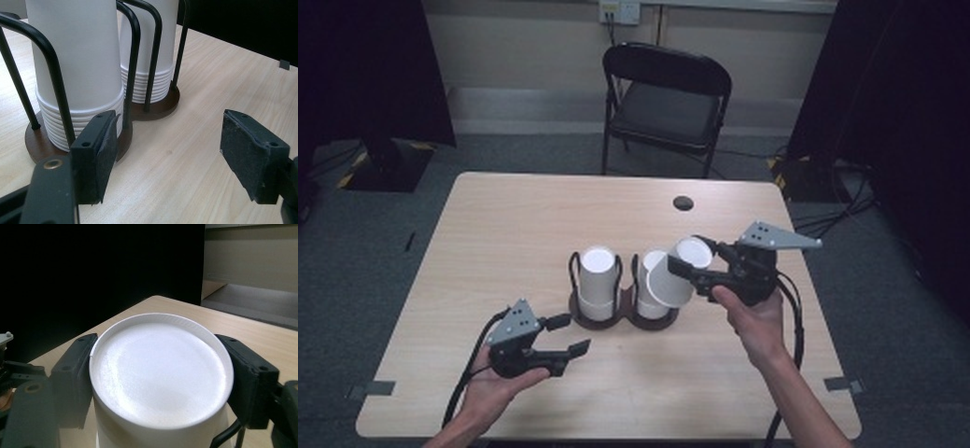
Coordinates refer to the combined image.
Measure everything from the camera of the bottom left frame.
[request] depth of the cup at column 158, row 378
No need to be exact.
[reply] 8 cm
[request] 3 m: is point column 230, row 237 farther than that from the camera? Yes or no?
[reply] No
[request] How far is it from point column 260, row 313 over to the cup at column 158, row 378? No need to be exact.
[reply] 207 cm
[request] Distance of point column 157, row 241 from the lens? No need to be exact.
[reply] 110 cm
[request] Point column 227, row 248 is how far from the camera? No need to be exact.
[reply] 167 cm
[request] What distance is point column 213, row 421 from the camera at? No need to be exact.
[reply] 7 cm
